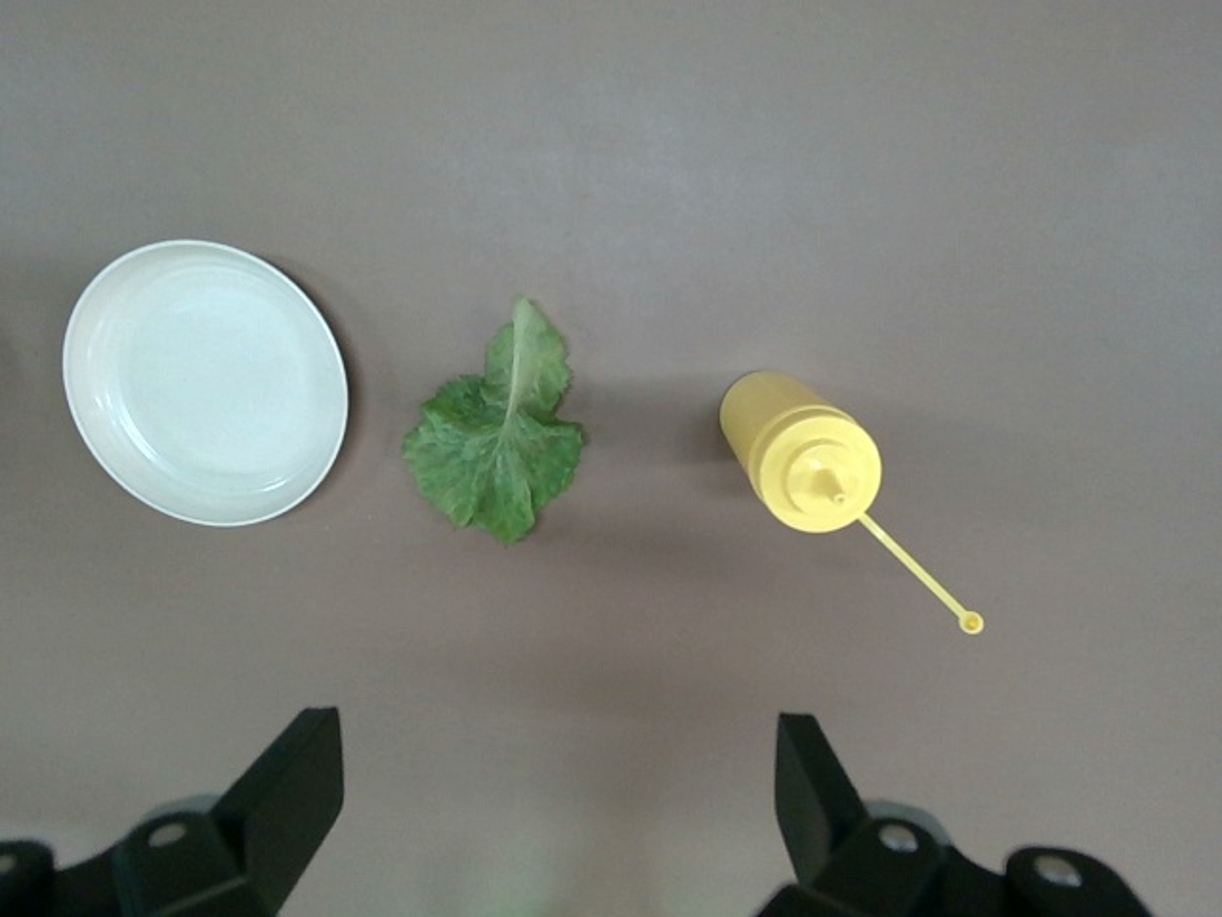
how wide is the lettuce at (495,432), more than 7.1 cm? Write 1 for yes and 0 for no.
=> 1
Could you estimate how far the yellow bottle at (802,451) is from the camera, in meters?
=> 0.360 m
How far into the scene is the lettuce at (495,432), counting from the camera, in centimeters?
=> 51.3 cm
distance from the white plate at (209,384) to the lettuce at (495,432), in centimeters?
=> 21.0 cm
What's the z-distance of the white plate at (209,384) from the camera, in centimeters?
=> 52.4 cm
